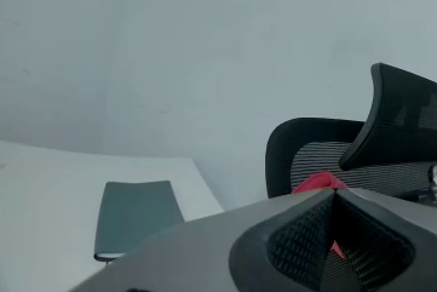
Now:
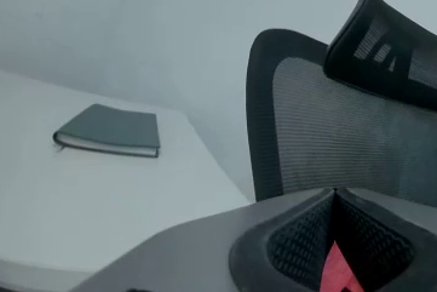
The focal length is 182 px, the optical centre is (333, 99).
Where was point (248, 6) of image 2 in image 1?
[242, 41]
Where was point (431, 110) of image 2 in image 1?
[435, 157]
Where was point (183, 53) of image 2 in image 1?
[179, 96]
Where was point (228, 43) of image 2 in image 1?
[225, 83]
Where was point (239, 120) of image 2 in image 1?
[246, 161]
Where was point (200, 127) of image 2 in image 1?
[208, 170]
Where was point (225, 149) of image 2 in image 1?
[236, 189]
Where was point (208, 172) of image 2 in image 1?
hidden
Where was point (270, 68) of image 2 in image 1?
[285, 164]
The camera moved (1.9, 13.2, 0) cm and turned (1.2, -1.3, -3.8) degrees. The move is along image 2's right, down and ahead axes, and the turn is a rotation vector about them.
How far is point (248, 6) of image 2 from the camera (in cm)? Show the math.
In image 1: (242, 41)
Lens distortion: too large to triangulate
Depth by eye ≈ 59.0 cm
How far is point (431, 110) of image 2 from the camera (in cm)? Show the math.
In image 1: (435, 157)
Lens distortion: too large to triangulate
Depth by eye ≈ 36.9 cm
